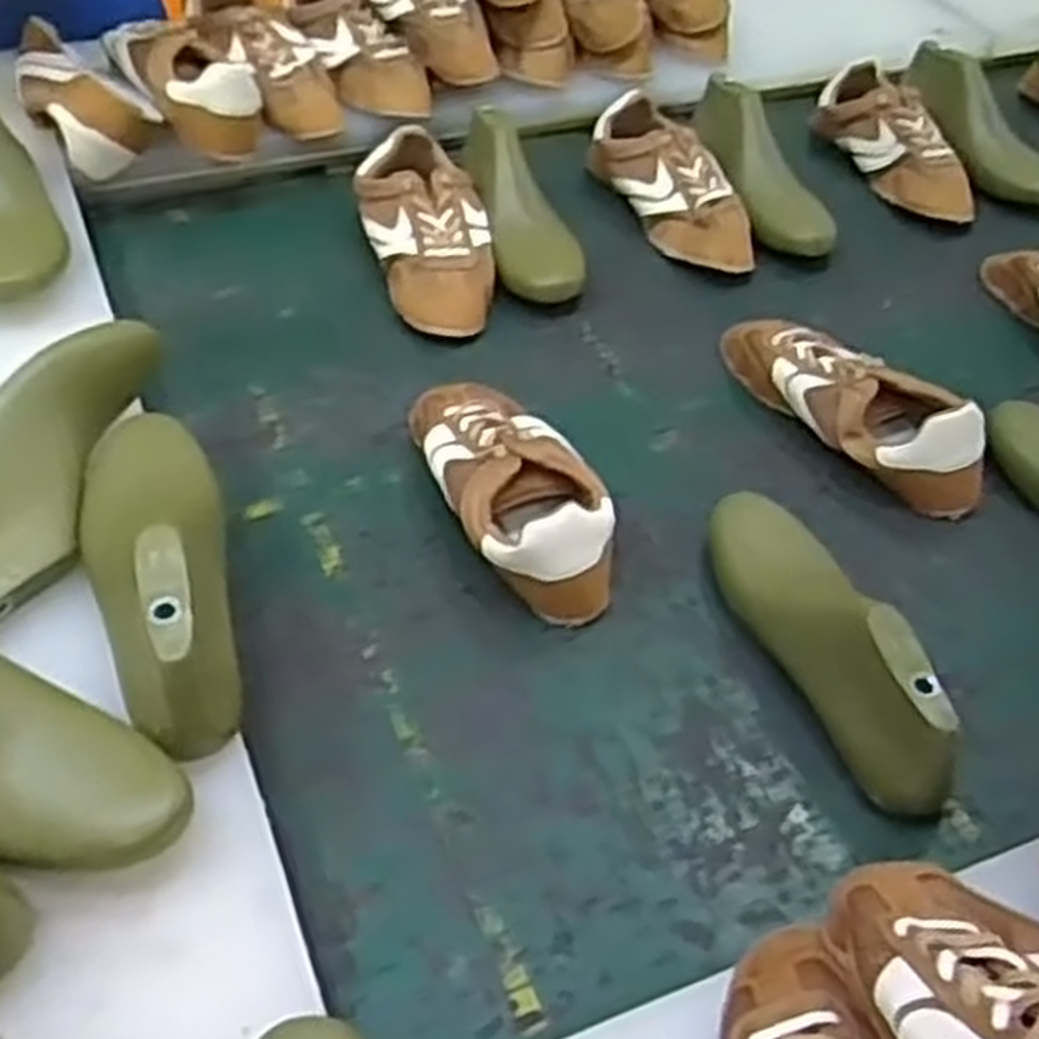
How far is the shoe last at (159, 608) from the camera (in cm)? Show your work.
Opposite edges: (140, 413), (175, 758)
Actual span across the view ≈ 19.5 cm
Apparent span = sqrt((175 - 140)^2 + (758 - 413)^2) = 347 px
Focal length ≈ 1190 px
Distance = focal length * actual span / apparent span = 1190 * 19.5 / 347 = 66.9 cm
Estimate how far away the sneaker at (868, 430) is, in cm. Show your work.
Opposite edges: (728, 328), (979, 504)
Actual span across the view ≈ 23.0 cm
Apparent span = sqrt((979 - 728)^2 + (504 - 328)^2) = 307 px
Distance = focal length * actual span / apparent span = 1190 * 23.0 / 307 = 89.2 cm
